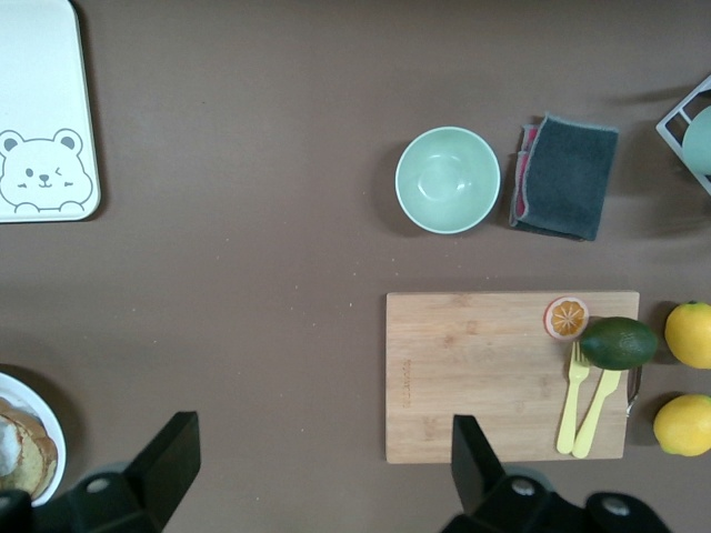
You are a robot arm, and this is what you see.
pos of the orange slice relative to cam, x right, y down, z forward, in m
(0.270, 0.063, 0.554)

